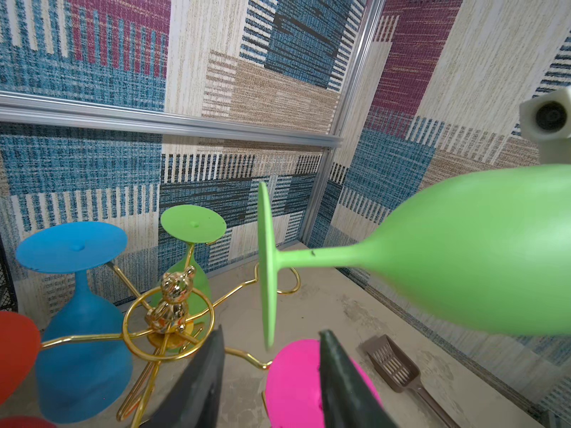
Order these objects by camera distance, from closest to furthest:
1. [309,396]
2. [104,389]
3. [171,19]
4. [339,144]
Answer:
[309,396] < [104,389] < [171,19] < [339,144]

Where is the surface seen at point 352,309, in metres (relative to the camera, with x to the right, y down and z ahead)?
(0.185, 0.250, 0.696)

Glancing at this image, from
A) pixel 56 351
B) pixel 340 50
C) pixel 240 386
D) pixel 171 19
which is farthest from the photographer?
pixel 340 50

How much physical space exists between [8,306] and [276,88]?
0.635 meters

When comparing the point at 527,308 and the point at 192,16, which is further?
the point at 192,16

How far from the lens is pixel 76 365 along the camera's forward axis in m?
0.212

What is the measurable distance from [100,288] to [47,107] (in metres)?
0.351

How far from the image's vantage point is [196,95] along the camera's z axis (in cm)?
45.2

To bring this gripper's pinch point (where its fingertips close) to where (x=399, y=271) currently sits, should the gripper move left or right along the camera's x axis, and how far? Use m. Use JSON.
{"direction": "right", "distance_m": 0.060}

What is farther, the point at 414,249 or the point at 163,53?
the point at 163,53

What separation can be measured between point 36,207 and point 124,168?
0.450ft

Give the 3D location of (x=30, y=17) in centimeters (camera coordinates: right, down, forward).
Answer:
(-30.9, -22.4, 26.5)

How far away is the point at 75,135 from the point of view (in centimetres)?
35.1

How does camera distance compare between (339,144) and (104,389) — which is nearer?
(104,389)

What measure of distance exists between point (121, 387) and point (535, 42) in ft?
2.898

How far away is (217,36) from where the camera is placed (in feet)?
1.398

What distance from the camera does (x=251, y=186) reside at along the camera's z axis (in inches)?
26.78

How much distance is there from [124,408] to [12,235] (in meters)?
0.369

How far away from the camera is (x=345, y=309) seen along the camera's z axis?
0.685 meters

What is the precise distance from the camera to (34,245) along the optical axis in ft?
0.611

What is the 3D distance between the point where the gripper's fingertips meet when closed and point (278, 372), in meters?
0.080

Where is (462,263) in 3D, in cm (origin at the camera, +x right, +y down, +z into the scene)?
(7.4, 1.9, 10.6)

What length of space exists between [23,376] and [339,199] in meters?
0.832

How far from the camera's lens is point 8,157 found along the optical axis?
0.309 meters

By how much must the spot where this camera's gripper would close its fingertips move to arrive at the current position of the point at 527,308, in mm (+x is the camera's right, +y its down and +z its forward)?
(104, -13, 9)

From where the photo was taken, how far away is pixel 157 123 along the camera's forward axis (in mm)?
382

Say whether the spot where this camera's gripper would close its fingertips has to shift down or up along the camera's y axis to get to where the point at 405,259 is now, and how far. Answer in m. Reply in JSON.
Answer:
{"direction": "up", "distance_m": 0.029}
